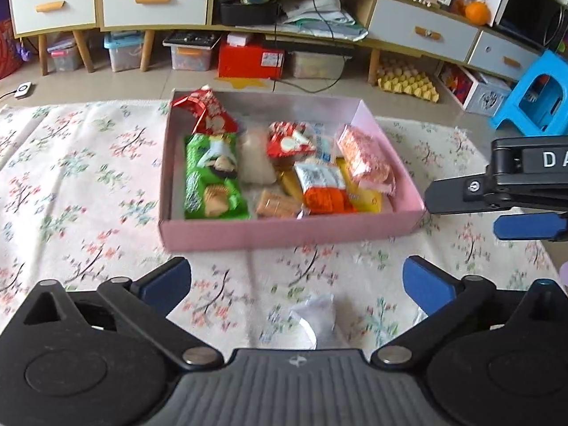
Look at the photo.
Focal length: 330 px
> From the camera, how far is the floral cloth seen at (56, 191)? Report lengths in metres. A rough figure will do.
0.27m
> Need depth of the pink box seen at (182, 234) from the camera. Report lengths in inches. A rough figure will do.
10in
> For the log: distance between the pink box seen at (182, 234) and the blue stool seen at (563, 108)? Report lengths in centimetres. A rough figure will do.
134cm
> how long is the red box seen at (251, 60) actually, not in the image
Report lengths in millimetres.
221mm
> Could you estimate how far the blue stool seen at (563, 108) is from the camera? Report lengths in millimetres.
926mm
